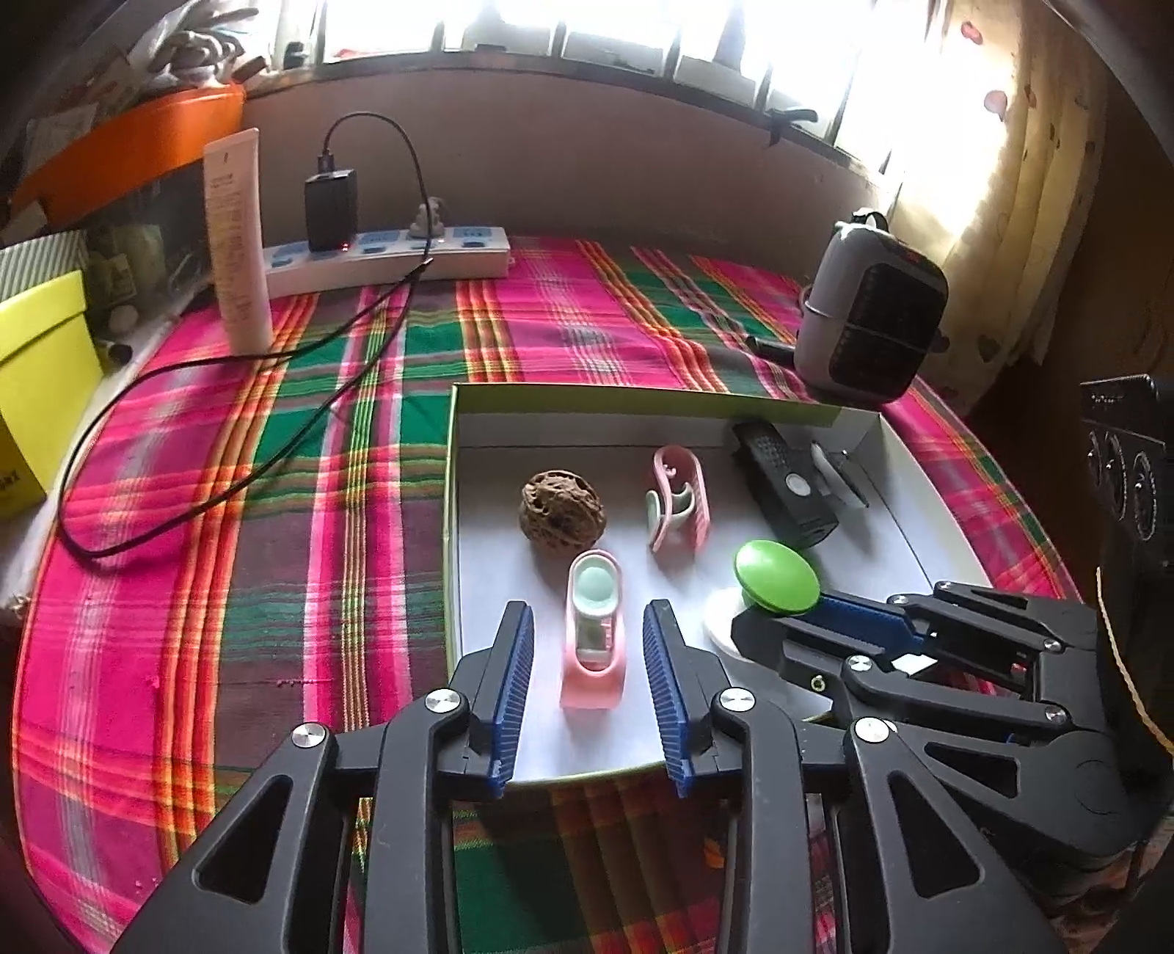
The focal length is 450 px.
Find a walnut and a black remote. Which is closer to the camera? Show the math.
Walnut: at (560, 514), depth ≈ 15.4 cm
Black remote: at (780, 472), depth ≈ 19.2 cm
Comparison: 15.4 < 19.2
Closer to the camera: walnut
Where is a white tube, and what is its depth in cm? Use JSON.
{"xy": [230, 269], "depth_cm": 17.8}
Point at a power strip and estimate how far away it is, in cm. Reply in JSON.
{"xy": [470, 249], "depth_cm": 31.1}
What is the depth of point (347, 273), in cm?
28.7
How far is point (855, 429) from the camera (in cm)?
23.7
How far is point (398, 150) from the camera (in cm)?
36.0
